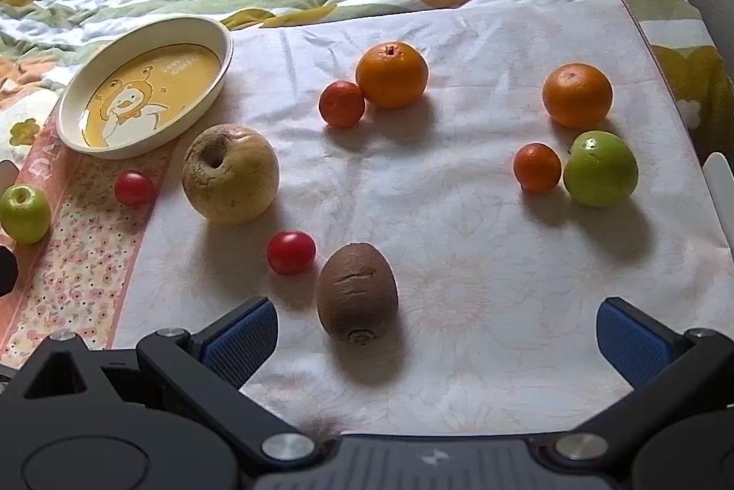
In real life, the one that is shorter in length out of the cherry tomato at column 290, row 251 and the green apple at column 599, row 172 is the cherry tomato.
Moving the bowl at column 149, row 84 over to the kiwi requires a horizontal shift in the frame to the right.
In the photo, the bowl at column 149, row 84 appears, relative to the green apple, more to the left.
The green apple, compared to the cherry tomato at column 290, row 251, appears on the right side in the image.
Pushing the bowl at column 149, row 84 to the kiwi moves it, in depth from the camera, closer
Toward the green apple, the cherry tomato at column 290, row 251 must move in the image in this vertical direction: up.
